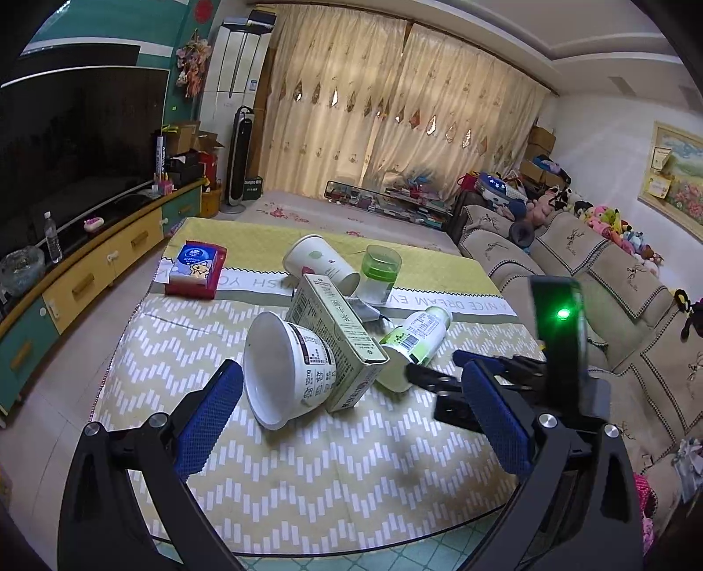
[request] Find which of the pale green carton at (338, 343) and the red tissue pack at (196, 268) lies farther from the camera.
[reply] the red tissue pack
[request] Let me know the depth of the white yogurt cup at (286, 369). Give it in m.
[reply] 0.185 meters
[request] For this image, determine the depth of pixel (232, 367). Give it in m.
[reply] 0.099 meters
[request] Distance, the pale green carton at (338, 343) to the paper cup at (319, 262) in m?
[reply] 0.150 meters
[request] Which of the green-and-white bottle at (415, 341) and the paper cup at (319, 262) is at the front, depth-wise?
[reply] the green-and-white bottle
